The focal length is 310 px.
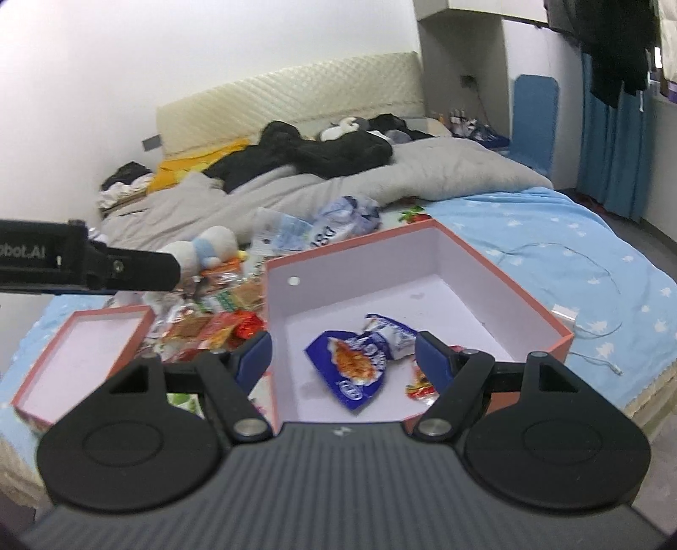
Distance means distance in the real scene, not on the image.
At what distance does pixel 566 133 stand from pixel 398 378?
223.4 cm

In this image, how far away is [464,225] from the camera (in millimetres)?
725

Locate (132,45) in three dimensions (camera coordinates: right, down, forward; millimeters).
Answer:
(-1514, -1554, 1464)

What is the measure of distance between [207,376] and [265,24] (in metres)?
2.250

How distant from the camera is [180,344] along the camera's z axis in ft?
1.558

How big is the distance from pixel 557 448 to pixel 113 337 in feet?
2.537

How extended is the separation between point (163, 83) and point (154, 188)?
804mm

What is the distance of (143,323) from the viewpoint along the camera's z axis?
557 millimetres

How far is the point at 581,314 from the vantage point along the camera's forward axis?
0.408m

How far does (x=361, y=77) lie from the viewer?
1780mm

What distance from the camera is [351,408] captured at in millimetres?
360

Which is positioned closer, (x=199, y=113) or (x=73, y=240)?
(x=73, y=240)

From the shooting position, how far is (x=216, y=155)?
5.750 ft

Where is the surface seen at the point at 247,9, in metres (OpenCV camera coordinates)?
(-0.637, -1.675, 1.512)

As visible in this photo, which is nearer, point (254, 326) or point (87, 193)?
point (254, 326)

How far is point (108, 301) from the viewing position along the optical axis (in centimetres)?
69.4

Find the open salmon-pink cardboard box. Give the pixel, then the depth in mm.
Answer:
(496, 273), 381 mm

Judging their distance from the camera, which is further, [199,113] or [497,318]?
[199,113]
